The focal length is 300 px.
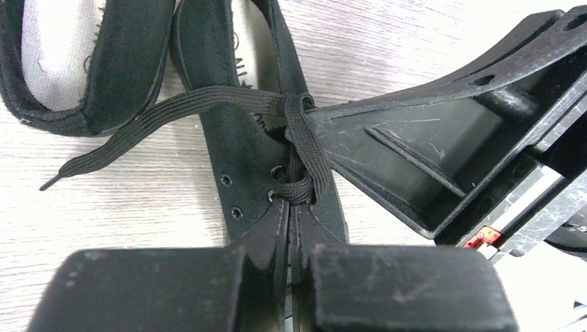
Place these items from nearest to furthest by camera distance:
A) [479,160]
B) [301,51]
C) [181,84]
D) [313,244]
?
[313,244], [479,160], [181,84], [301,51]

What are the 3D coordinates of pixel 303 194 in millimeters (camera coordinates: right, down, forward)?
(5, 13, 143)

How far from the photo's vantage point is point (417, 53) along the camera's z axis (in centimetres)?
26.0

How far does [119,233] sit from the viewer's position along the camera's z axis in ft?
0.591

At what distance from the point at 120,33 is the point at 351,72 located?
16.3cm

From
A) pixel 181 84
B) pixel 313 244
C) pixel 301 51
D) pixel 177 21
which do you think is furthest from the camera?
pixel 301 51

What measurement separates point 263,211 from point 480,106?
4.40 inches

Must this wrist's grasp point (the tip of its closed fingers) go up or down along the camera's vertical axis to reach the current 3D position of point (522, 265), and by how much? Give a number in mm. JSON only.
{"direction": "down", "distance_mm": 113}

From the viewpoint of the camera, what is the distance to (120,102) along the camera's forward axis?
12.9cm

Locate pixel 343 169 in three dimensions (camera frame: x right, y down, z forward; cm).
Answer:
(2.3, 0.1, 13.6)

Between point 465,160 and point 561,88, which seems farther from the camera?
point 465,160

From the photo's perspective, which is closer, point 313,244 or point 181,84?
point 313,244

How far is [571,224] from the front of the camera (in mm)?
118

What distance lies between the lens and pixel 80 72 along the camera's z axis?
0.481 ft

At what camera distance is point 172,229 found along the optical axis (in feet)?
0.634

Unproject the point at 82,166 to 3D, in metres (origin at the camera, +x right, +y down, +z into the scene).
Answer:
(-0.114, 0.000, 0.160)

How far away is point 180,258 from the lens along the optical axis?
34 millimetres

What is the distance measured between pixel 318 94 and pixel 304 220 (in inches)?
5.46

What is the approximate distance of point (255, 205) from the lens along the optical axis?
16.2cm

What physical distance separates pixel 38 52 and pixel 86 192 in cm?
7.5

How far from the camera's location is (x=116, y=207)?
178 mm

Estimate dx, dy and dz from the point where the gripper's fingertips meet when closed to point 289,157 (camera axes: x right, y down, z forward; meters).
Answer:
(0.001, -0.023, 0.002)

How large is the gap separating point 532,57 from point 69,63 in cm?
19.9

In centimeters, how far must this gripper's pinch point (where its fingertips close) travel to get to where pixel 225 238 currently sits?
8.1

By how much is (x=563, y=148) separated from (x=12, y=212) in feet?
0.849

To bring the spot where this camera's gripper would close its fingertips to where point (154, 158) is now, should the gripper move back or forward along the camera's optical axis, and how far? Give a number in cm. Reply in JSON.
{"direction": "forward", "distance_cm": 3.3}
